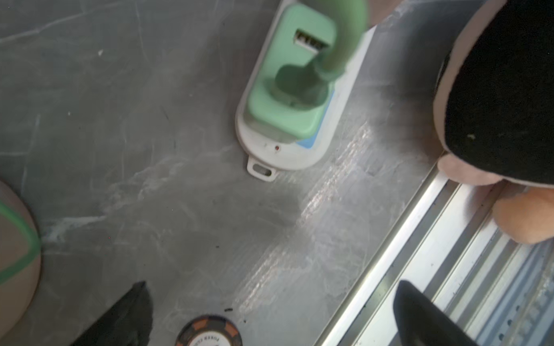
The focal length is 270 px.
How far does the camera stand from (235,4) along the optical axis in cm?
15.2

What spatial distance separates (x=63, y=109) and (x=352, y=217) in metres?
0.180

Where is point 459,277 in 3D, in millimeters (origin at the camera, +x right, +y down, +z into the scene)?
(123, 65, 192)

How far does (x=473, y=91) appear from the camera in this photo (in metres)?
0.126

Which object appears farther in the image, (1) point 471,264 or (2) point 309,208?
(1) point 471,264

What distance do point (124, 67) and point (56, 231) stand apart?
0.308 ft

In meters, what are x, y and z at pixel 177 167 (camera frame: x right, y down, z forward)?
(-0.059, -0.004, 0.158)

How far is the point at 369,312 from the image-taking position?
0.609 feet

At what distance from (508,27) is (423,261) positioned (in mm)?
136

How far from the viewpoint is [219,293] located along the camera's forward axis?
17.0 centimetres

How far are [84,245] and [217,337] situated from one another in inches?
3.60

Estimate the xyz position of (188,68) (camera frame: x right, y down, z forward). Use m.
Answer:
(-0.052, -0.058, 0.152)

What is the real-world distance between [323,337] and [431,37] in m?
0.195

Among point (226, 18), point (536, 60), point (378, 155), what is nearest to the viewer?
point (536, 60)

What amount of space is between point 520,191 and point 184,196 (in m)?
0.208

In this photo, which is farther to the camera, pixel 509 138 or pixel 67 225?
pixel 67 225

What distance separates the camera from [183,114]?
0.508 feet

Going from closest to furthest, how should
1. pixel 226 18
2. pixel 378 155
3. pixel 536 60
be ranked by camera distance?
1. pixel 536 60
2. pixel 226 18
3. pixel 378 155

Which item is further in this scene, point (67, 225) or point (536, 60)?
point (67, 225)

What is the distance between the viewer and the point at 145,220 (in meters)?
0.159

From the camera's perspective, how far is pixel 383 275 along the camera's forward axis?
18.4cm

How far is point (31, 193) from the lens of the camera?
149mm

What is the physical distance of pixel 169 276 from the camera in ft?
0.539
